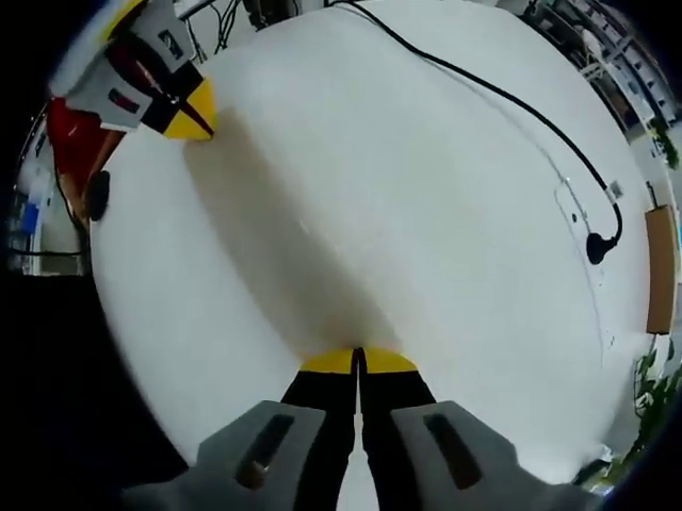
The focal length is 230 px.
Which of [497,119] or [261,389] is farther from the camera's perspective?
[497,119]

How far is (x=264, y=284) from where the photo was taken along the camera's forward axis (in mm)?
154

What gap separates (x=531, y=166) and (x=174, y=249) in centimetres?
35.6

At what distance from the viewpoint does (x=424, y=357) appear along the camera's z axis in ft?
0.474

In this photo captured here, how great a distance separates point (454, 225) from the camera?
157mm

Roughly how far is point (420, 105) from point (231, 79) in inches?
8.94

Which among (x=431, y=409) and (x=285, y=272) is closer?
(x=431, y=409)

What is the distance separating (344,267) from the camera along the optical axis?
0.508 feet

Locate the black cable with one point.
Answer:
(504, 95)

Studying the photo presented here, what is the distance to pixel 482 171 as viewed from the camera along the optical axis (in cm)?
16.2

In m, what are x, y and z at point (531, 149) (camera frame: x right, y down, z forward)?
(0.192, -0.108, 0.166)

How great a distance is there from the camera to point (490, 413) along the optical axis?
13.3cm

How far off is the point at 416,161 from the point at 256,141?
13.9 cm

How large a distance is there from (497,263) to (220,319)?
0.737 ft

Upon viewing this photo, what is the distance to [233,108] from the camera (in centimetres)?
18.0

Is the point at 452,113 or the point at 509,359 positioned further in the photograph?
the point at 452,113

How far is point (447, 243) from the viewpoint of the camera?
0.509 ft

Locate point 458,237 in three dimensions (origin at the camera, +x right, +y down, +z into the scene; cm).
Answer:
(8.0, -0.9, 15.5)
